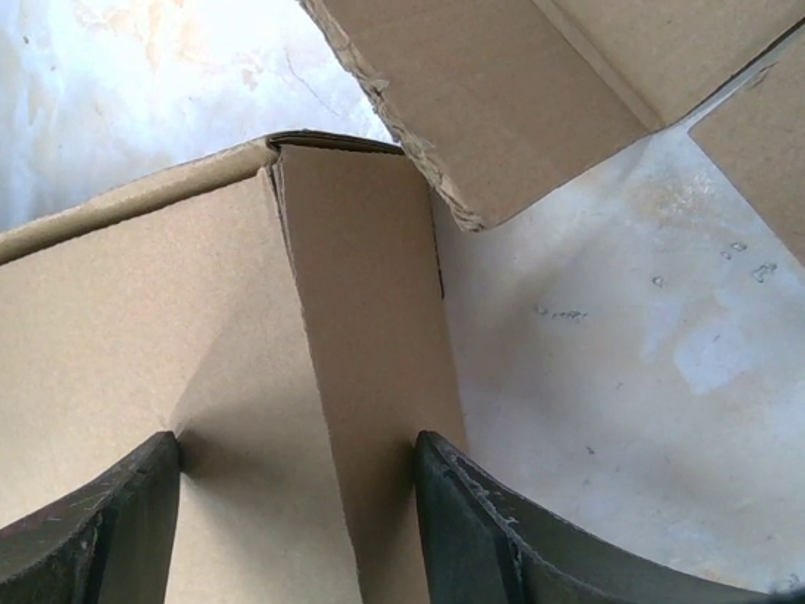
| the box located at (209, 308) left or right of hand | left |
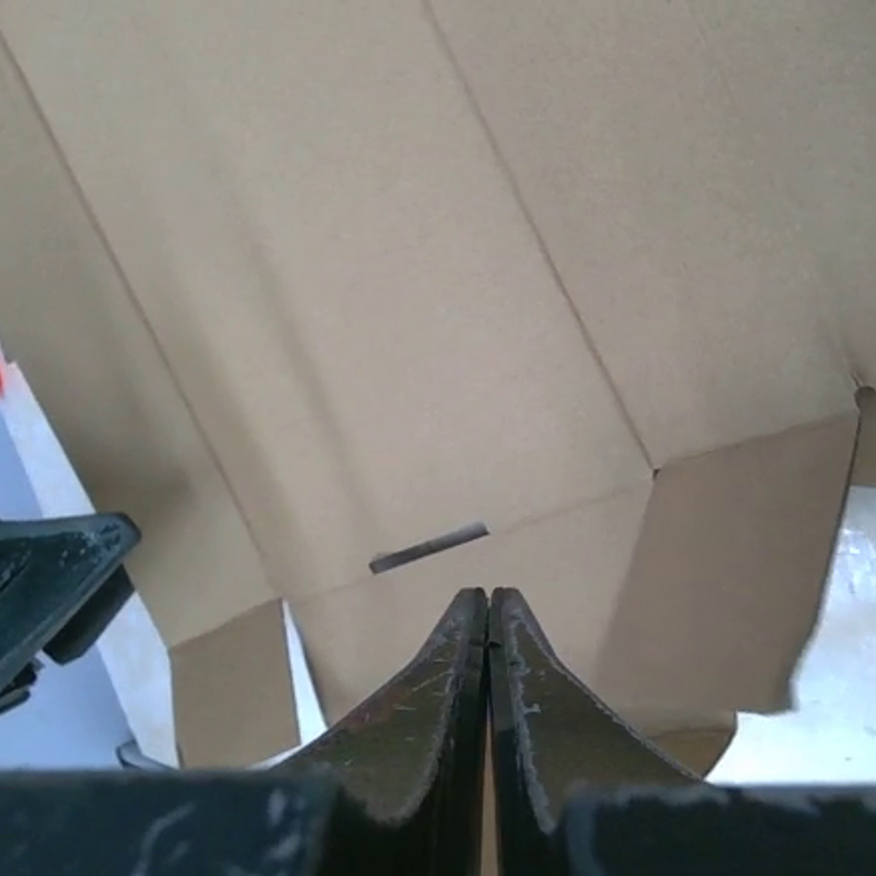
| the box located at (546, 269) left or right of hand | right |
